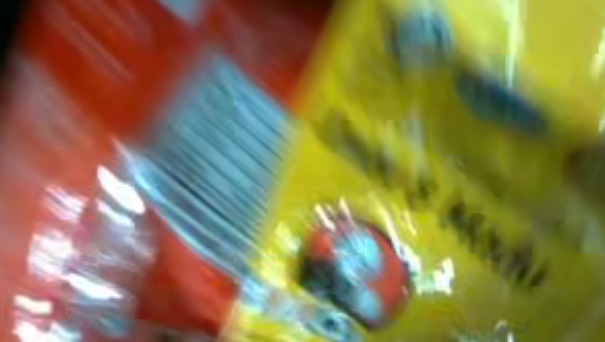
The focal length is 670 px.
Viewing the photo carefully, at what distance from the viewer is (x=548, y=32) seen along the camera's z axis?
4.07 inches

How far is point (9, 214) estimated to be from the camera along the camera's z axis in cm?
15.4

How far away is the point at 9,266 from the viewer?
0.157m

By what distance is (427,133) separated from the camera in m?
0.111

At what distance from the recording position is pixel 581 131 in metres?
0.104

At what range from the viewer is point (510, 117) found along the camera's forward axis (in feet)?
0.351
